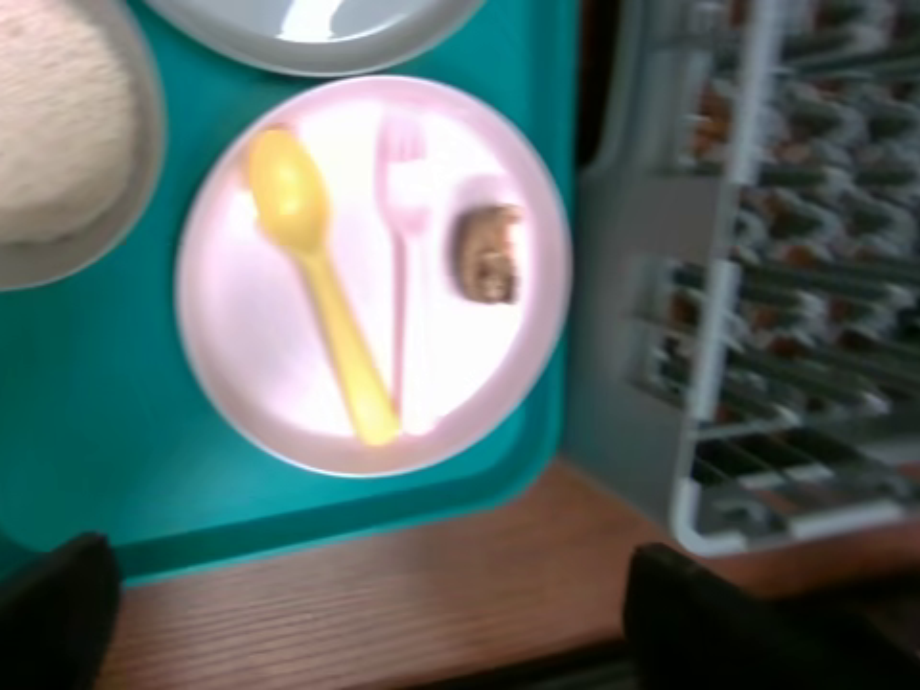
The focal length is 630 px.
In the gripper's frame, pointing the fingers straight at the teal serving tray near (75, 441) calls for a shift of 5.4 inches to the left and 3.7 inches down.
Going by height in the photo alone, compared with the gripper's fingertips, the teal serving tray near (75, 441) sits higher.
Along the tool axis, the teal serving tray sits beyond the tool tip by 6.6 inches.
